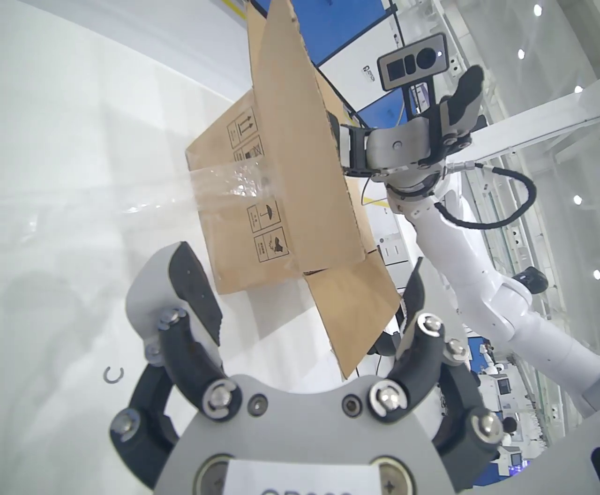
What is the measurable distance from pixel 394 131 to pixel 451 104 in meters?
0.055

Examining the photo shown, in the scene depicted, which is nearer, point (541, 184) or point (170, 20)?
point (170, 20)

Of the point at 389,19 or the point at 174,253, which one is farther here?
the point at 389,19

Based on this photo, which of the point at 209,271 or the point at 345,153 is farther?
the point at 209,271

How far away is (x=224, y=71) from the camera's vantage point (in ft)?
4.844

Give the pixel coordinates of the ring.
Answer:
(112, 374)

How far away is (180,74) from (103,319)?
0.409 meters

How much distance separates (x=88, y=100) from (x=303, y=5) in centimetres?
273.1

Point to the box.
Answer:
(276, 154)

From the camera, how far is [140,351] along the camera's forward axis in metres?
0.241

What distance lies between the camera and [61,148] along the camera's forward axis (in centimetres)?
22.3

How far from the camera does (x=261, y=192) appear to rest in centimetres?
25.1

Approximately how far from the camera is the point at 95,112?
0.257 m

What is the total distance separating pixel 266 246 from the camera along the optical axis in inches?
10.07

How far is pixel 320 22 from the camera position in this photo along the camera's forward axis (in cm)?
217.7

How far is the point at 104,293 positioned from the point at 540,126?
6.317 meters

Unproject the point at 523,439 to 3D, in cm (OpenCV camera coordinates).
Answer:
(428.0, 379.9, 381.8)

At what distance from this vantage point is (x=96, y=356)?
0.688 feet

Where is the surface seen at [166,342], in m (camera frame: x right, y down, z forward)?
(-0.045, 0.031, 0.071)
